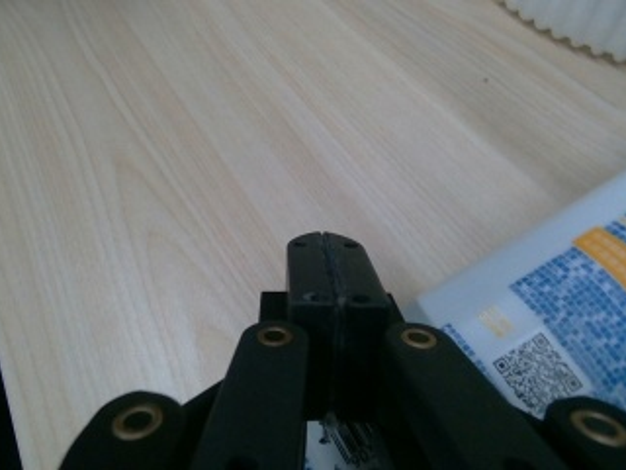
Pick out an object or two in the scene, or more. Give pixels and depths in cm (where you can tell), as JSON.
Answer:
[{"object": "basket", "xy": [619, 24], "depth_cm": 14.8}, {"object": "bottle", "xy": [593, 302]}]

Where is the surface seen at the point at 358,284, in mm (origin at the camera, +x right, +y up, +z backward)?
(8, -9, -80)

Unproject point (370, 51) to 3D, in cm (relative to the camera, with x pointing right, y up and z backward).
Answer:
(2.4, 7.8, -18.3)

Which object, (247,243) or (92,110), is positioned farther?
(92,110)

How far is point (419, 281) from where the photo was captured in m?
0.137

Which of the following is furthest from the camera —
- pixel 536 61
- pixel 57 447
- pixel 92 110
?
pixel 92 110

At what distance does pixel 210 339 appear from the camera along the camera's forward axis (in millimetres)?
137

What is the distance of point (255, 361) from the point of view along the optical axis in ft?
0.207

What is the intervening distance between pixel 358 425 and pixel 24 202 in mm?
169

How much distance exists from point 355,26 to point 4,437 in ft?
0.815

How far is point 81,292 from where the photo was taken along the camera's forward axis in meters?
0.150

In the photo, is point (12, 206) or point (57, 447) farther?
point (12, 206)

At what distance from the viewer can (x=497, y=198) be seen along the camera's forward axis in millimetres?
146

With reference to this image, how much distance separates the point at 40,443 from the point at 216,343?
0.211 feet

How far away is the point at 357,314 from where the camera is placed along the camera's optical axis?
0.241 ft

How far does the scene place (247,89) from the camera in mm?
183

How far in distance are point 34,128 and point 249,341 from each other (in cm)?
18.6

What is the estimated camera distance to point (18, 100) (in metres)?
0.201
